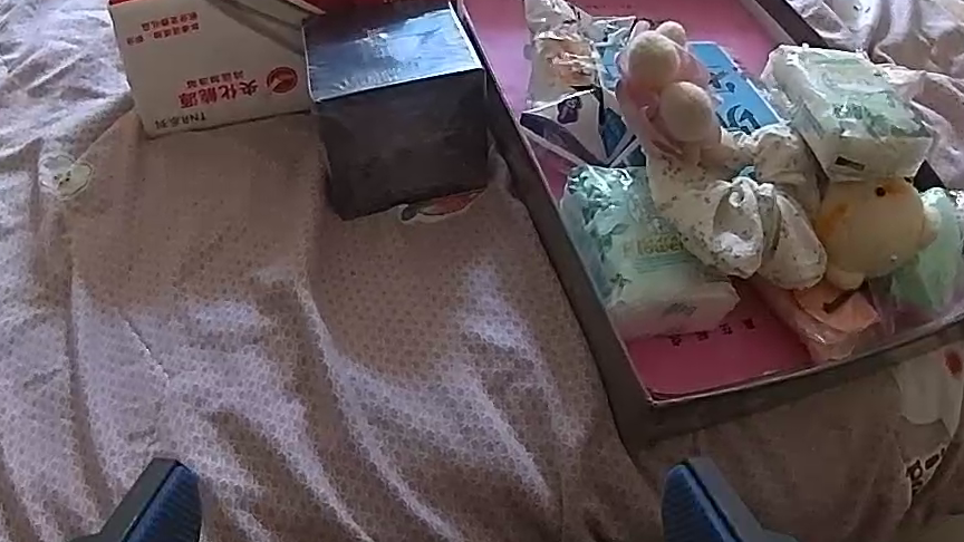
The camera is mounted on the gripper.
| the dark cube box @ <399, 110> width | 7.2 cm |
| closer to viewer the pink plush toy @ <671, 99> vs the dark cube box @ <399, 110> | The pink plush toy |
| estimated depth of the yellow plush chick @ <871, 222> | 23.9 cm |
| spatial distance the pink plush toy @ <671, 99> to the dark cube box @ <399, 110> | 11.1 cm |
